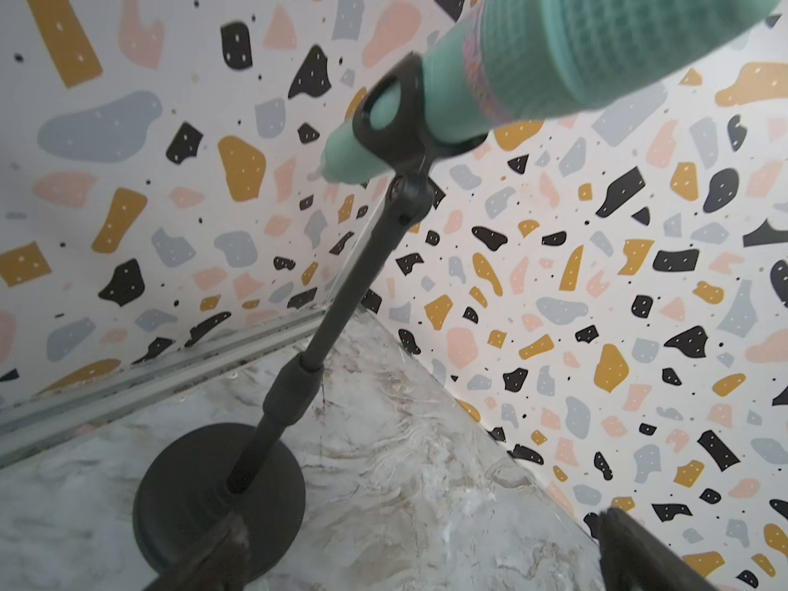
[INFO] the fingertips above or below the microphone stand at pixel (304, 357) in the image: below
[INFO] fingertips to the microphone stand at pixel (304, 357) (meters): 0.124
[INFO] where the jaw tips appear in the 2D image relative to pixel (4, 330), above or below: below
